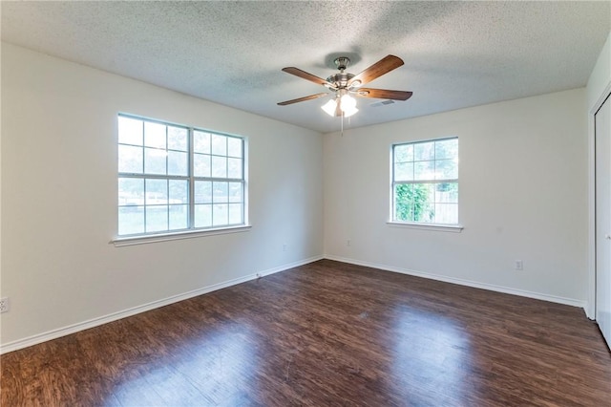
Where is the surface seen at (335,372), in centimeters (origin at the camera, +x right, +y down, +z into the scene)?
(22, 123, 209)

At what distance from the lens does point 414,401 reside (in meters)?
1.80

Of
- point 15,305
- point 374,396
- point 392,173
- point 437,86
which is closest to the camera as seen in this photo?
point 374,396

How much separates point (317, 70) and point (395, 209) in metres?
2.88

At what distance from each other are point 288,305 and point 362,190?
261cm

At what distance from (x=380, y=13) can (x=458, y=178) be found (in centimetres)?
295

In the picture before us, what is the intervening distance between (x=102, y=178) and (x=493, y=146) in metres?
4.68

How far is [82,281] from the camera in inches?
109

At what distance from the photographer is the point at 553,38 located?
2227 millimetres

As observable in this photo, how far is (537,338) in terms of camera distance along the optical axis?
2.57 meters

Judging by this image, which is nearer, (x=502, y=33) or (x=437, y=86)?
(x=502, y=33)

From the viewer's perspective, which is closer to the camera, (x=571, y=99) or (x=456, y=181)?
(x=571, y=99)

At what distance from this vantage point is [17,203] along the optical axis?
2.42 m

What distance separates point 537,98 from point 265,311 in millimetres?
4122

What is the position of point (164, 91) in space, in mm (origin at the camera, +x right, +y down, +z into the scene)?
(-1641, -1307, 3352)

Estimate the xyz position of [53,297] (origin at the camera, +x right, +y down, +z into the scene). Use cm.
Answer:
(-228, 85, 261)

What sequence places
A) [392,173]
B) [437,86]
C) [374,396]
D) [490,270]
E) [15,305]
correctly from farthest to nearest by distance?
1. [392,173]
2. [490,270]
3. [437,86]
4. [15,305]
5. [374,396]

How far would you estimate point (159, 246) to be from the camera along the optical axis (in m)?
3.34

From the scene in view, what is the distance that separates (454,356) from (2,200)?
12.7 ft

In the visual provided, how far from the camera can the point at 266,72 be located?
2.87 m

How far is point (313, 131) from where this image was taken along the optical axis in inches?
216

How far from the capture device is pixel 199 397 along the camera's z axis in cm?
184
